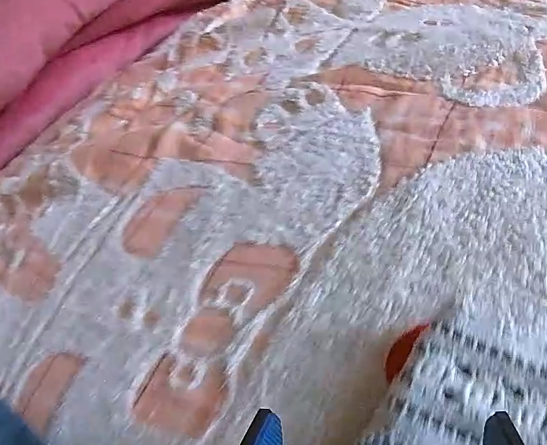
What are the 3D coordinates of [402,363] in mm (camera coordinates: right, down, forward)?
(49, 54, 160)

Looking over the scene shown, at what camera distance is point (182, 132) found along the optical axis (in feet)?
1.090

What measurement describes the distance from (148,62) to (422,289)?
0.467 m

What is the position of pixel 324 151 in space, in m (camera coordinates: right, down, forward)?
(0.029, -0.043, 0.266)

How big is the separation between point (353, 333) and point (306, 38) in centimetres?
32.0

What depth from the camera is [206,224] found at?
259 mm

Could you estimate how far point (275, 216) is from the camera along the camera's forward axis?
0.792 feet

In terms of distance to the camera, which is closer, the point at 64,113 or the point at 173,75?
the point at 173,75

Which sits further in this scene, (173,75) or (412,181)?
(173,75)

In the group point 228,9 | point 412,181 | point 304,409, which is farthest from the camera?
point 228,9

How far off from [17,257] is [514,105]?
391 mm

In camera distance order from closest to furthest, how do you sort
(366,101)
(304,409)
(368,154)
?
(304,409) → (368,154) → (366,101)

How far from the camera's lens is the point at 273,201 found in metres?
0.251

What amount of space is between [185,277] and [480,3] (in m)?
0.383

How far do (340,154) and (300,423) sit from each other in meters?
0.158

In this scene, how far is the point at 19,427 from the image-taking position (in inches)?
7.49

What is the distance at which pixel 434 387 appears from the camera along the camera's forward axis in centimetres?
13.1

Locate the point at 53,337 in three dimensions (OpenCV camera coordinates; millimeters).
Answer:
(-142, 63, 250)

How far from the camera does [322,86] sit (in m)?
0.313

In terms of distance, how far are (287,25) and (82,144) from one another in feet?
0.753

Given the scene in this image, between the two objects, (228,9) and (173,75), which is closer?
(173,75)

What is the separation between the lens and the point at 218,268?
0.231m

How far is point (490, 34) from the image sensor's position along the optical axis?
32.3 cm
